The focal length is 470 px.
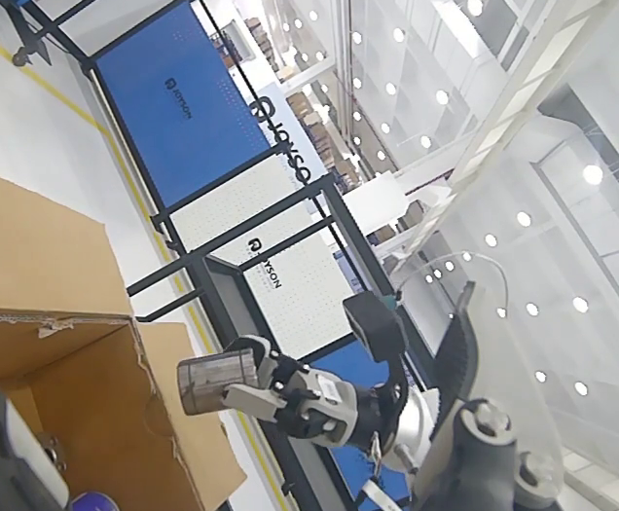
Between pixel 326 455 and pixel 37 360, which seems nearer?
pixel 37 360

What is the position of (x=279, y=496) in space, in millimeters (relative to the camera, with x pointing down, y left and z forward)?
(1575, 187, 2986)

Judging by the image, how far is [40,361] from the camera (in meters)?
0.464

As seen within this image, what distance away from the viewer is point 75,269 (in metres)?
0.426

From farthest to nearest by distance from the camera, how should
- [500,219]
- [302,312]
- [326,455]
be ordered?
1. [500,219]
2. [302,312]
3. [326,455]

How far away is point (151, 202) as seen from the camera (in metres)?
3.322

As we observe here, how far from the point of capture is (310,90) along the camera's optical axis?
5722 millimetres

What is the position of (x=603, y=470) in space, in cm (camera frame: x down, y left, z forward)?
(266.7, -364.8, 610.4)

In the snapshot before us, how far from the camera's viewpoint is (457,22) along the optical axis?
5187 mm

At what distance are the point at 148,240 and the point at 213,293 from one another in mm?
2183

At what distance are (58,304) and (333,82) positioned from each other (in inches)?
230.96

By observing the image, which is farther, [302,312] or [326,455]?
[302,312]

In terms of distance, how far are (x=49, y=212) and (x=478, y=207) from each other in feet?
22.100

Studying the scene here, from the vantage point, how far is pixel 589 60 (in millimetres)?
5036

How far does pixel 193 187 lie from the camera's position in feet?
10.837

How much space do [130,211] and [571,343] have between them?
5.693 metres

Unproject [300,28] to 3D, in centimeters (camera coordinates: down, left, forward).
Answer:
(-266.3, 10.8, 554.1)

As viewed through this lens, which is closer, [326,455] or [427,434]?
[427,434]

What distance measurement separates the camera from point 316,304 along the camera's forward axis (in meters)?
3.170

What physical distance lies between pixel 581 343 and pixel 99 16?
6.299 meters

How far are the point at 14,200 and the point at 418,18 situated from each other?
5.687 metres

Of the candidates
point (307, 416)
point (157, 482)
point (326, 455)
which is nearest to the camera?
point (307, 416)

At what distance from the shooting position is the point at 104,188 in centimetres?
275.1
